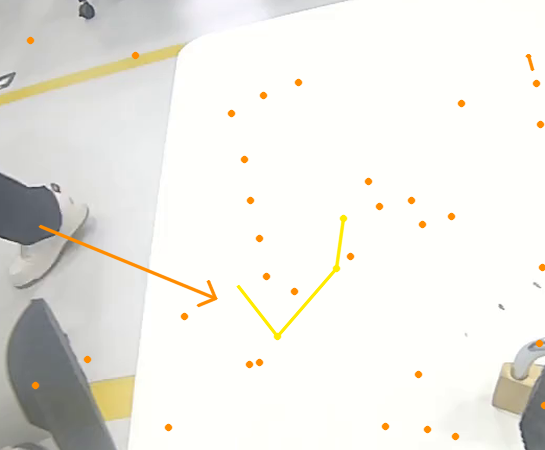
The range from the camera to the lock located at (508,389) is 196mm.
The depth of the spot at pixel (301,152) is 360mm.
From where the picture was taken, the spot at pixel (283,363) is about 253mm away.
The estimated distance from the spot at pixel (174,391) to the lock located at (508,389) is 166mm.
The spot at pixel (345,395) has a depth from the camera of 232mm.
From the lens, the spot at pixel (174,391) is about 258mm away.
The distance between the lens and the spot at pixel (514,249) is 264mm.
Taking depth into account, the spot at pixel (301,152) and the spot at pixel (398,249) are 111mm apart.
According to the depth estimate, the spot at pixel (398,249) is 284mm from the camera.
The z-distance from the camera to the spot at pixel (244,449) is 227mm.
